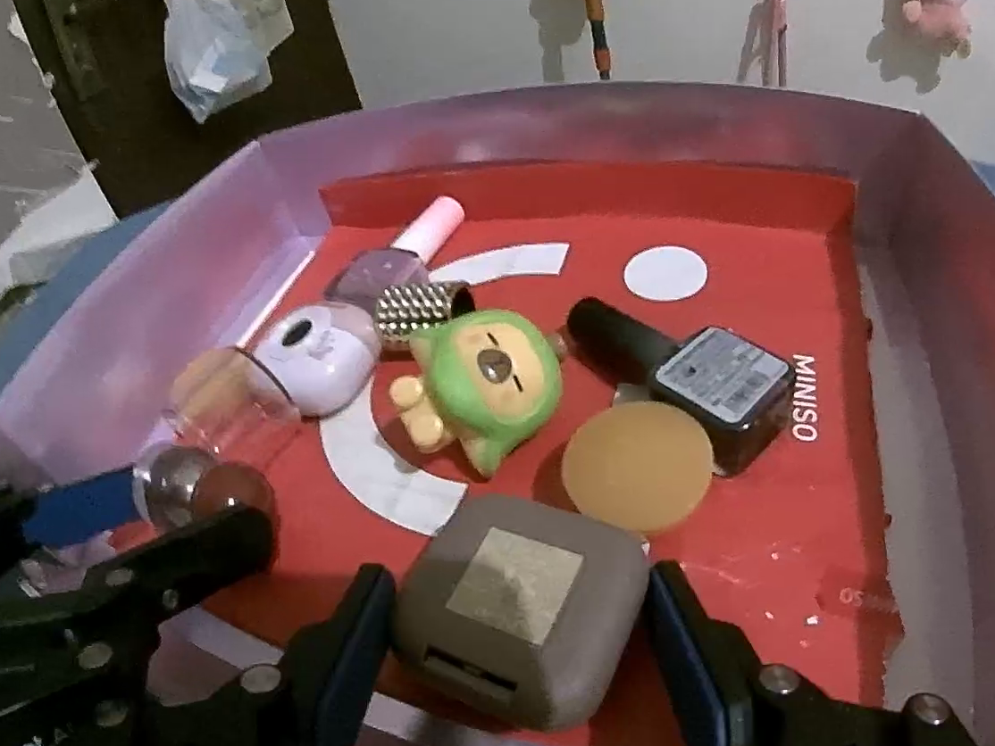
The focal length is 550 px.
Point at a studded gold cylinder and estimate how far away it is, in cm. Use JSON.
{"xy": [408, 308], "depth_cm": 18.1}
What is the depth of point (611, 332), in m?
0.167
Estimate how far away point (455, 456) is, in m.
0.167
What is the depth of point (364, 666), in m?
0.091
